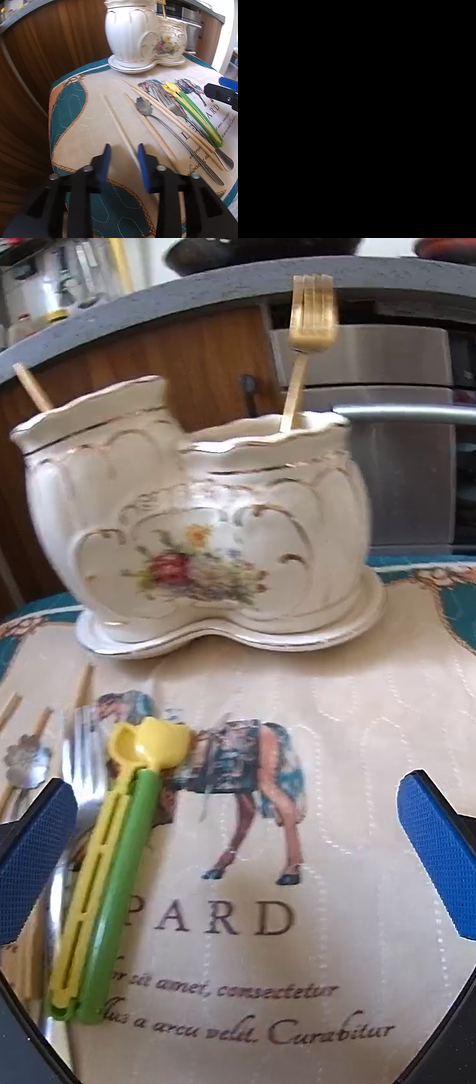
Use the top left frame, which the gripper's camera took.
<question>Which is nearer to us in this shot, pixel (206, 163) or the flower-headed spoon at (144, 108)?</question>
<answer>pixel (206, 163)</answer>
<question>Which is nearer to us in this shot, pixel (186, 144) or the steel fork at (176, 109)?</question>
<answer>pixel (186, 144)</answer>
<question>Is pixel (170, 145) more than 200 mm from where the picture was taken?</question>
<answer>no</answer>
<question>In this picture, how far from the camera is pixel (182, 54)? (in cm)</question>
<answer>26.7 cm</answer>
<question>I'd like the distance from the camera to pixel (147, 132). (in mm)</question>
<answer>140 mm</answer>
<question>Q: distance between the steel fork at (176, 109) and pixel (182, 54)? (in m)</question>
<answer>0.245 m</answer>
